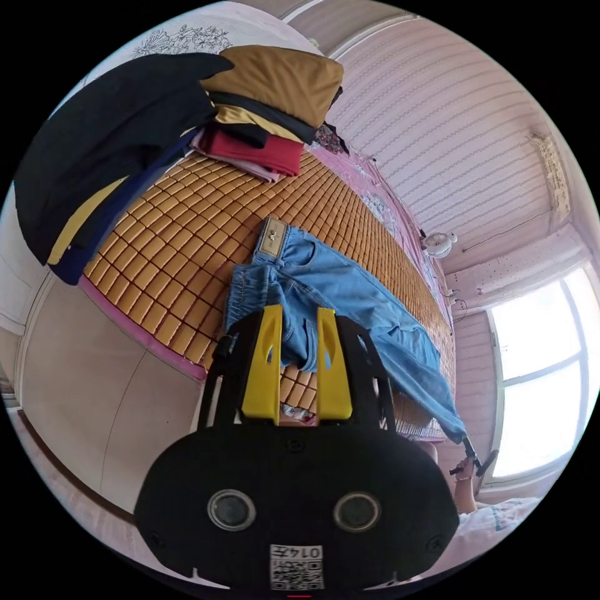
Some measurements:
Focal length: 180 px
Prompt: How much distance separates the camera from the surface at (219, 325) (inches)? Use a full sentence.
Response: The camera sees the surface at (219, 325) at a depth of 10.4 in.

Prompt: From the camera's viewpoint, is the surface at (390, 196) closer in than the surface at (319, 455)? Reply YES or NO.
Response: NO

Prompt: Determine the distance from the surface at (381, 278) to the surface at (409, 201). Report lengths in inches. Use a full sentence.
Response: The estimated distance from the surface at (409, 201) to the surface at (381, 278) is 78.0 in.

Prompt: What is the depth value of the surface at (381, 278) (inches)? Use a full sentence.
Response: The distance between the lens and the surface at (381, 278) is 25.3 in.

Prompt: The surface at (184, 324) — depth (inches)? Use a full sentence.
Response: The surface at (184, 324) has a depth from the camera of 9.2 in.

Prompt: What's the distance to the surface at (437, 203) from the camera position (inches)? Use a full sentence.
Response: The image puts the surface at (437, 203) at a depth of 63.0 in.

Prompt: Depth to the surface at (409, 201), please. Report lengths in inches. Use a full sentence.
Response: Measured from the camera, the surface at (409, 201) is 69.7 in away.

